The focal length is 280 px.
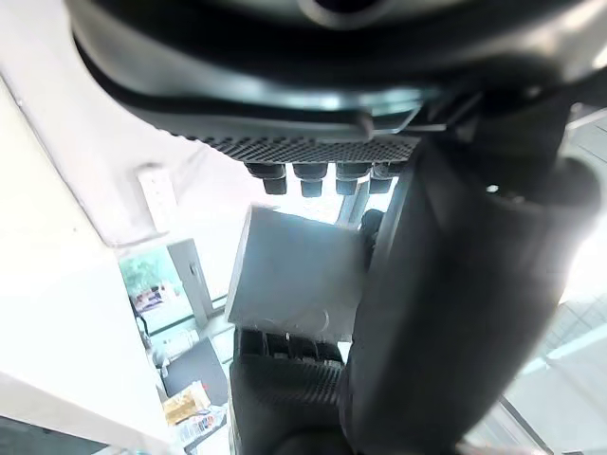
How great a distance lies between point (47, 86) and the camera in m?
0.53

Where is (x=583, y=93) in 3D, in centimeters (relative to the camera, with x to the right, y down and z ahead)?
(3.9, -2.1, 4.0)

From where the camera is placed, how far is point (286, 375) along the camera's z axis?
10.8 centimetres

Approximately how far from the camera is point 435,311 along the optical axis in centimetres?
5.2

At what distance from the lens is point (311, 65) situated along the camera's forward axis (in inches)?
1.65

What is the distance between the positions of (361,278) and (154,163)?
2.619 ft

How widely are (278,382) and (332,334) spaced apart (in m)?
0.03

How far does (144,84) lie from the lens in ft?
0.16

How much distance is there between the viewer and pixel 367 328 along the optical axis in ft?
0.22

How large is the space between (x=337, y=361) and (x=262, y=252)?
55 millimetres

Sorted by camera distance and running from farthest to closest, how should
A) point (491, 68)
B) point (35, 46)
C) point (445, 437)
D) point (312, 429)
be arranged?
point (35, 46)
point (312, 429)
point (445, 437)
point (491, 68)

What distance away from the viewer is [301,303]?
0.12 meters

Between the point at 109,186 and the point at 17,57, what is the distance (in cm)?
30.7

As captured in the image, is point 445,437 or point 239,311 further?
point 239,311

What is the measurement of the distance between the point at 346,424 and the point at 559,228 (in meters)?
0.07

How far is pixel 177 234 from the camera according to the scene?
951mm

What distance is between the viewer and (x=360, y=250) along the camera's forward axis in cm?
12.0

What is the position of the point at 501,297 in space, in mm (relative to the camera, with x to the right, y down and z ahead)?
(31, 9, 48)

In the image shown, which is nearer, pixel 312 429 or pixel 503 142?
pixel 503 142

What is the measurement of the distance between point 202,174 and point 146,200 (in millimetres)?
170

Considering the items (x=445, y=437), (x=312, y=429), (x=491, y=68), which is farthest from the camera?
(x=312, y=429)

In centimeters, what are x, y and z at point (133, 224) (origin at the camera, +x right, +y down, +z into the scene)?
(-53.8, -5.2, 83.4)
